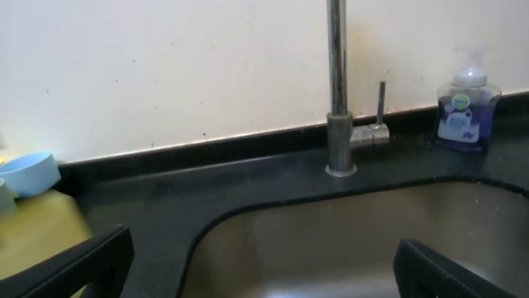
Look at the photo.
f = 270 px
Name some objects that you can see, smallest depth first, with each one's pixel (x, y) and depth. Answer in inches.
- metal faucet: [341, 136], 15.9 in
- metal sink: [341, 247], 16.8 in
- light blue bowl: [33, 174], 17.0 in

